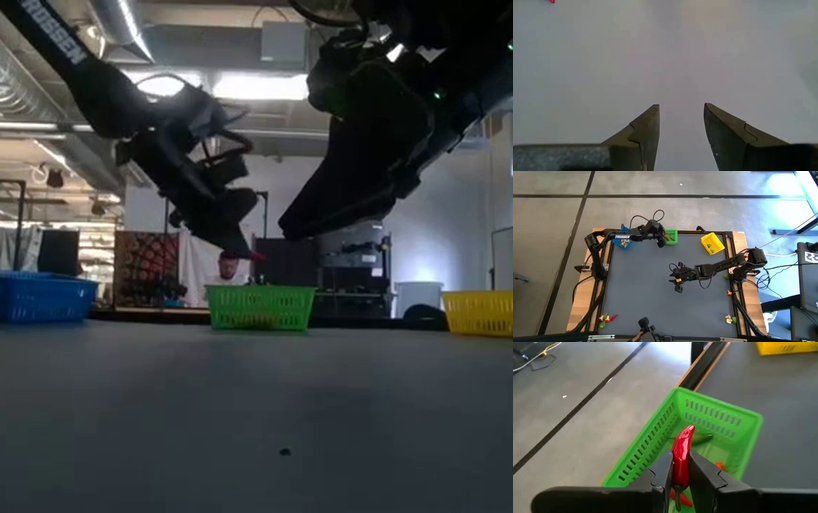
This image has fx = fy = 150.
farther item, the red chili pepper at (682,455) vs the green basket at (713,432):
The green basket
range to the spot at (537,370):
2031 millimetres
real distance the spot at (537,370) to the red chili pepper at (682,455):
2715 millimetres
